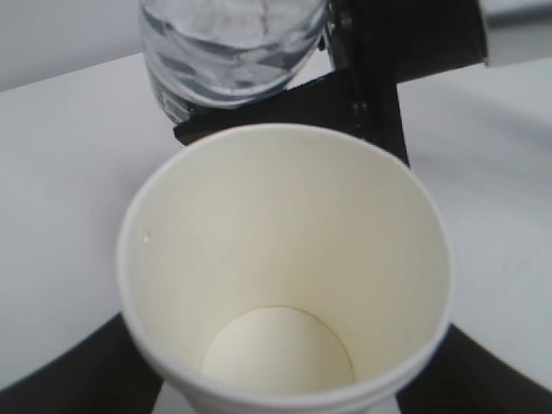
**Question:** Estimate the distance between the camera and the paper cup seen at (285, 268). A rough figure will do.
**Answer:** approx. 6 in

**Question:** Tell me which of point (490, 91) and point (530, 310) sits nearer to the lens.
**Answer:** point (530, 310)

**Question:** In terms of distance to the camera, which is greater: point (127, 198) or point (323, 222)?
**Answer:** point (127, 198)

**Question:** Estimate the distance between the camera and point (294, 157). A rough figure will do.
**Answer:** approx. 5 in

**Question:** What's the distance from my viewpoint to point (434, 401)? A rough figure will do.
**Answer:** approx. 4 in

**Question:** distance from camera to point (471, 392)? A rough figure will do.
**Answer:** approx. 3 in

